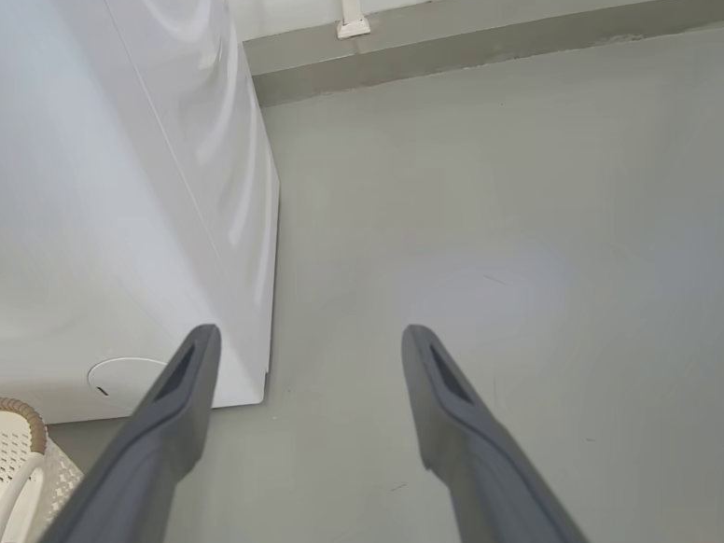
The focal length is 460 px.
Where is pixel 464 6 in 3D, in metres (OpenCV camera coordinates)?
(0.202, -0.529, 0.933)

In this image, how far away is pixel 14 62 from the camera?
18.9 cm

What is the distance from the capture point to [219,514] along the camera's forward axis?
392 millimetres

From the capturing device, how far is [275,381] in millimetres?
475

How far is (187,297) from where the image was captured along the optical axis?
1.044 ft

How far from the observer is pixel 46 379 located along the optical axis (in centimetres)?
38.1

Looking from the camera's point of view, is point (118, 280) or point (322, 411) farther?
point (322, 411)

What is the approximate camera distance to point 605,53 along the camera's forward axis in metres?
0.853

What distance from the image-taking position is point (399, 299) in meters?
0.534

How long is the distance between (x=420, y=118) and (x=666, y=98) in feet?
1.192

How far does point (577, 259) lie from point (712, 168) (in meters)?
0.243

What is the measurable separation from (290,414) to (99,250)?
252mm

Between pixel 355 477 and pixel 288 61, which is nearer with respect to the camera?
pixel 355 477

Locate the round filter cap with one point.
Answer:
(124, 382)

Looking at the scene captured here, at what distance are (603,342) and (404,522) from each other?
10.09 inches

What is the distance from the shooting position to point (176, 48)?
1.006 ft

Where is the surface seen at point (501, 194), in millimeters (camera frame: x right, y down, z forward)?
(182, -102, 637)

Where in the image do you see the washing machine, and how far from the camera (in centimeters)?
(72,161), 23.0 centimeters
